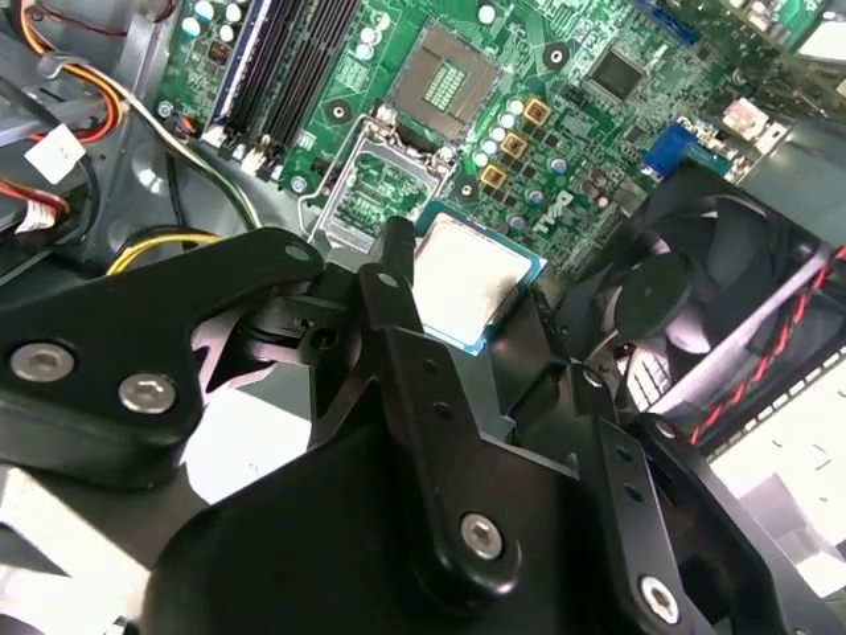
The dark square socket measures 0.040 m across.
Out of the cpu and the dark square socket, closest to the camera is the cpu.
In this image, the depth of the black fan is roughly 0.178 m.
